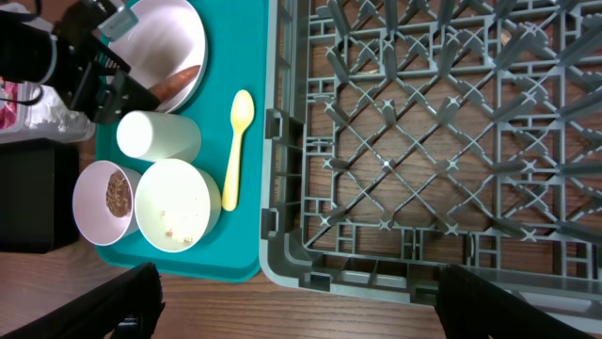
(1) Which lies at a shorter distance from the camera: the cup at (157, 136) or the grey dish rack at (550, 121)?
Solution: the grey dish rack
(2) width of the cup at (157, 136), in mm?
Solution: about 59 mm
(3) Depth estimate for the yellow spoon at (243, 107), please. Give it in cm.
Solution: about 40.2 cm
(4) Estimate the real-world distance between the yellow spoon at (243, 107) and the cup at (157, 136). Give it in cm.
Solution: about 11.1 cm
